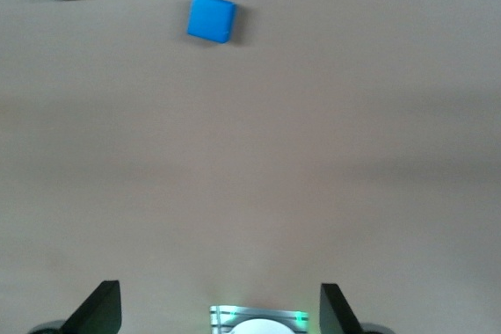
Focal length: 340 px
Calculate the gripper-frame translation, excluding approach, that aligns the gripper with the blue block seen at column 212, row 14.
29 millimetres left and 217 millimetres up in the gripper's frame.

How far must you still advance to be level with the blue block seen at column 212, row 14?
Close to 281 millimetres.

